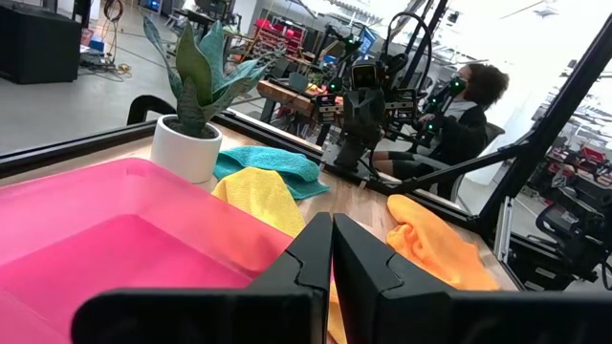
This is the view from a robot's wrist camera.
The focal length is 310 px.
Query: Exercise: find the lateral displacement from the fingertips to the yellow towel near <251, 189>. Use centimeters. Number only. Count right as positive.
Result: -8.1
Query: What lateral offset do the fingertips have to make up to be aligned with the pink tray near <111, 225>? Use centimeters. Number only. Use signs: + is right.
Result: -22.5
Query: What is the projected distance from the fingertips to the pink tray along the approach direction? Use centimeters. Number only.
Result: 19.7
Query: Project the fingertip-to-yellow towel near <251, 189> vector onto the approach axis: how long is it? Use centimeters. Number only.
Result: 26.3
